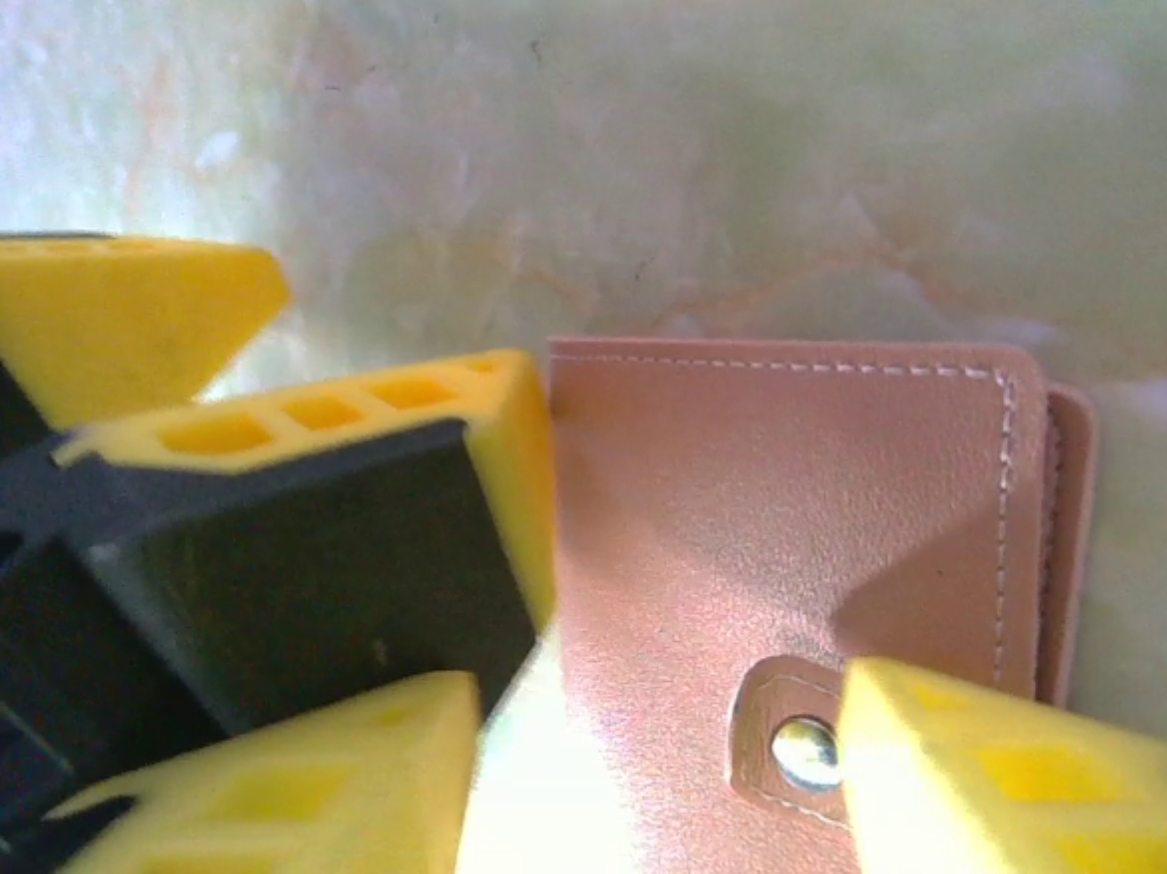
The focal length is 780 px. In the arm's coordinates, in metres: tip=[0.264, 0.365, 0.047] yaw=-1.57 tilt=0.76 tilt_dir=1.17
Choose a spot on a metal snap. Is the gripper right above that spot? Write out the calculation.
Metal snap: at (808, 751)
Going straight down, the gripper lands at: (764, 632)
Gap right in the picture ≈ 0.007 m
Gap up in the picture ≈ -0.016 m
Picture right, in the arm's axes = (cos(yaw), sin(yaw)) = (cos(-1.57), sin(-1.57)) = (0.001, -1.000)
Picture up, in the arm's axes = (-sin(yaw), cos(yaw)) = (1.000, 0.001)
Move = gap right × picture right + gap up × picture up = 0.007 × (0.001, -1.000) + (-0.016) × (1.000, 0.001) = (-0.016, -0.007) m
Target = tip + move = (0.264, 0.365) + (-0.016, -0.007) = (0.248, 0.358) m
Distance to move = √((-0.016)² + (-0.007)²) = 0.017 m
Lined up (within 0.02 m)? 0.017 < 0.02, so yes
